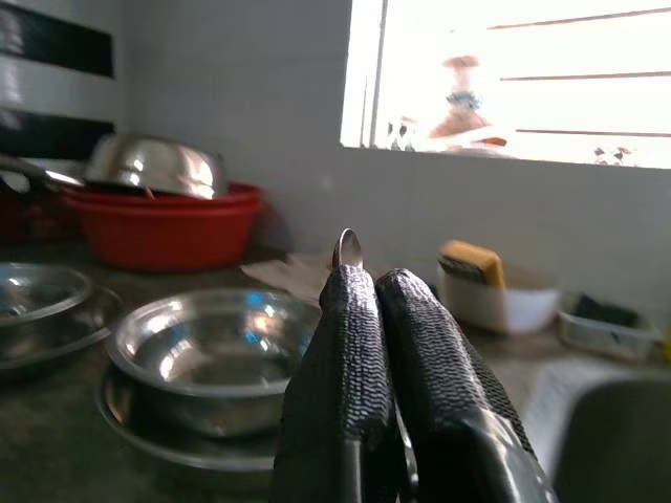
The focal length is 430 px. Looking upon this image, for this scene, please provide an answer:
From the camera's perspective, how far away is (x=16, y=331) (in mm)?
279

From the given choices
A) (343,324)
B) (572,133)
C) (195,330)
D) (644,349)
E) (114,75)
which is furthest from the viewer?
(114,75)

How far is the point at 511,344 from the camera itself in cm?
42.9

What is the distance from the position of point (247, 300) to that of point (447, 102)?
640 mm

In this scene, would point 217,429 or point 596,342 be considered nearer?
point 217,429

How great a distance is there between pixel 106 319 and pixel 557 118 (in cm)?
80.7

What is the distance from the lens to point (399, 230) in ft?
2.044

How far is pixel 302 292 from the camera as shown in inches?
20.62

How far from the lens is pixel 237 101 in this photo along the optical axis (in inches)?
30.94

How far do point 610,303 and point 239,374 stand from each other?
41.0 centimetres

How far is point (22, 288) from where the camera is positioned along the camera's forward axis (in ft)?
1.197

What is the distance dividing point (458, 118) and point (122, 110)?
729 mm

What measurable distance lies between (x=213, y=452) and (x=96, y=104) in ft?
3.006

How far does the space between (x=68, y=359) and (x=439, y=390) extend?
1.080 ft

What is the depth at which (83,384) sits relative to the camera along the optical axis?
29.3cm

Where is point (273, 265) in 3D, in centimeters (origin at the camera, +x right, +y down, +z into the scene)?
(-9.5, 3.1, 63.3)

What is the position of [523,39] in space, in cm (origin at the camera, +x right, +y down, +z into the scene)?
(35.3, -38.9, 80.0)

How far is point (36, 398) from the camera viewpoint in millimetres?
274

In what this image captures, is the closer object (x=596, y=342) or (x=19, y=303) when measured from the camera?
(x=19, y=303)

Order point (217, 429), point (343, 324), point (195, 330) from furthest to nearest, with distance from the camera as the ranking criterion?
1. point (195, 330)
2. point (217, 429)
3. point (343, 324)

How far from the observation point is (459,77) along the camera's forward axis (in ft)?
2.676

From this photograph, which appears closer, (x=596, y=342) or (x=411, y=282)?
(x=411, y=282)

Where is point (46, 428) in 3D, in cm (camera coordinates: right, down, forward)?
(-17.1, 10.8, 24.8)
